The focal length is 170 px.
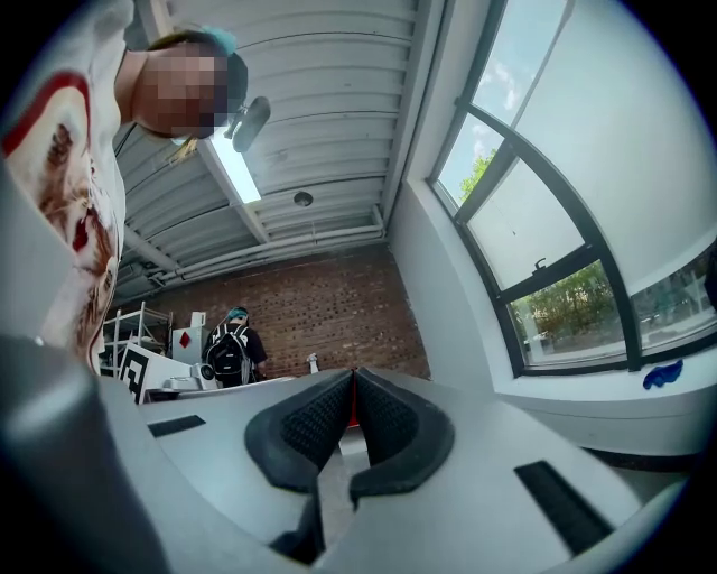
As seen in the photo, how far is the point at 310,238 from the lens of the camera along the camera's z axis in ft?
7.389

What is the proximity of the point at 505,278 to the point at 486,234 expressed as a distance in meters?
0.406

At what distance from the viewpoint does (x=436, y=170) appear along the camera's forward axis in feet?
5.331

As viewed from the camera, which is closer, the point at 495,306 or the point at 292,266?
the point at 495,306

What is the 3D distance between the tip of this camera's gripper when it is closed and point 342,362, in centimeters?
218.5

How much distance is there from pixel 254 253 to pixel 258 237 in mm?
249

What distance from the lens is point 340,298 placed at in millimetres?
2388

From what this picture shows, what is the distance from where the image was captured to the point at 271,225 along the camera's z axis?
2335mm

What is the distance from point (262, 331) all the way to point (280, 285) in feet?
2.346

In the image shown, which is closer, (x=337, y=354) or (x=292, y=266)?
(x=337, y=354)

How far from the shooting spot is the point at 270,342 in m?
2.091

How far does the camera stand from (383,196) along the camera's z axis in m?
2.236

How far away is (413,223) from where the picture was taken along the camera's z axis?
1.863 m

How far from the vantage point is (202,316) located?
1715 mm

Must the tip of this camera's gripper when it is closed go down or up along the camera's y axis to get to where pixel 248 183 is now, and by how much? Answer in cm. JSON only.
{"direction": "up", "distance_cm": 99.0}

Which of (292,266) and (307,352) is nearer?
(307,352)

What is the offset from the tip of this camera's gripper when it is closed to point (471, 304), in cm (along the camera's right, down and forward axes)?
(94.4, 11.8, 109.7)

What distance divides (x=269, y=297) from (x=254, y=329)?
0.498 meters

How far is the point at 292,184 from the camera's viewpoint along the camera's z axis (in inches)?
72.61

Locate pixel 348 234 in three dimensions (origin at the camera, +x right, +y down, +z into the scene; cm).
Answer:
(-8.6, -70.6, 241.3)

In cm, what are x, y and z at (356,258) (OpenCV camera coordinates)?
(3.0, -39.2, 265.0)

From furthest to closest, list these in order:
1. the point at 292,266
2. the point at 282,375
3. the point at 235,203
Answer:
the point at 292,266, the point at 282,375, the point at 235,203

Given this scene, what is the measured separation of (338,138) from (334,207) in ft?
3.277

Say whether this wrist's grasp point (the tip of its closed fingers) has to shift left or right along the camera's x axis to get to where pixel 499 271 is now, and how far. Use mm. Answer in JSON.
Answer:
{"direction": "right", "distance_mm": 1218}

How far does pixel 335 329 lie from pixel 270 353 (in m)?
0.944

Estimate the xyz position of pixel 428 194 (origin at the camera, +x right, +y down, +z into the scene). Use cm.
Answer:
(82.7, -99.7, 168.7)

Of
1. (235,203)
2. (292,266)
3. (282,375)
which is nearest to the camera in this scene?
(235,203)
